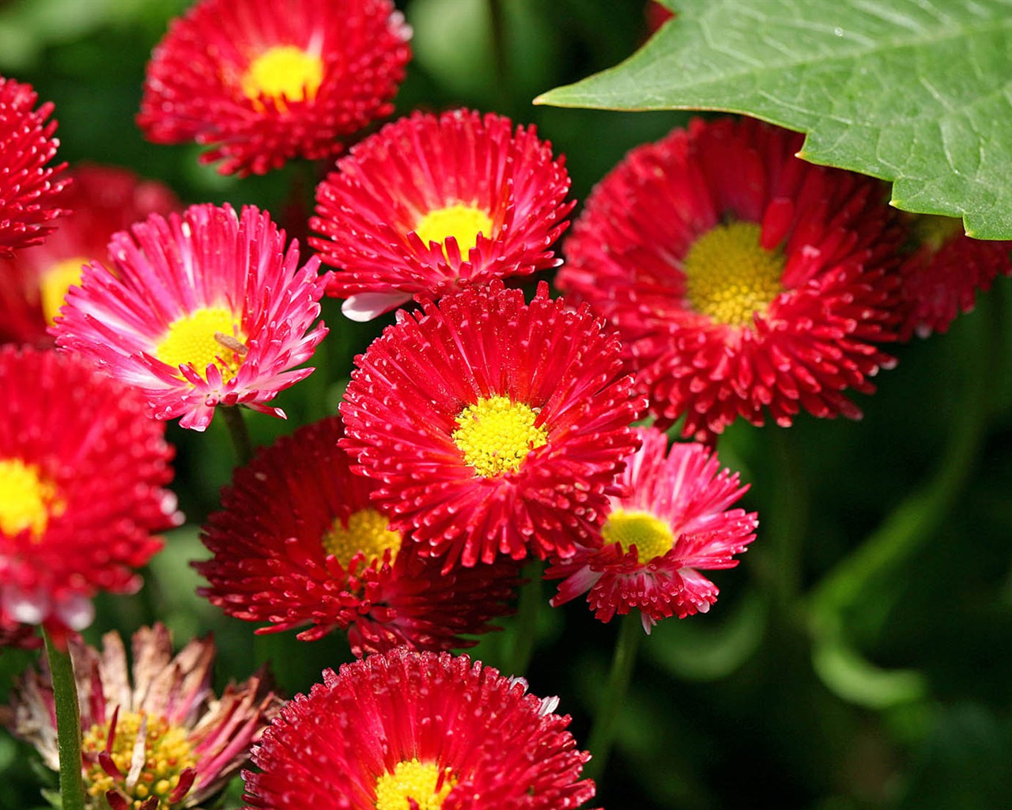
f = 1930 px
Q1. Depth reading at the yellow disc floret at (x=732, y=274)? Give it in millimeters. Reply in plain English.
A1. I'd say 236 millimeters.

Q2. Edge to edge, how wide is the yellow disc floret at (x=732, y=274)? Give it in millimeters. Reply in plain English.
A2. Around 12 millimeters across.

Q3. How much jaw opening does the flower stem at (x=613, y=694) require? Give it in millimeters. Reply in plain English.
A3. My estimate is 2 millimeters.

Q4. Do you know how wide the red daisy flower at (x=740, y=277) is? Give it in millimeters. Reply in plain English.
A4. I'd say 41 millimeters.

